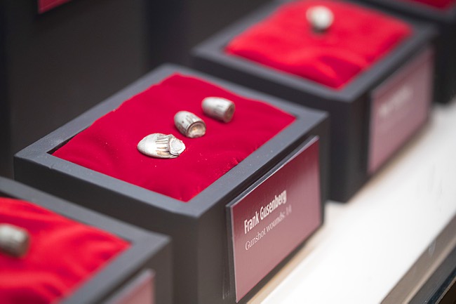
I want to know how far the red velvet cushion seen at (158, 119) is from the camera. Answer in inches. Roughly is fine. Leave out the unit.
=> 28
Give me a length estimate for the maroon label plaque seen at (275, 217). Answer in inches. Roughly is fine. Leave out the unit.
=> 4
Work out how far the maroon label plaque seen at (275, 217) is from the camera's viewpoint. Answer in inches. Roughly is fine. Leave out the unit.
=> 27
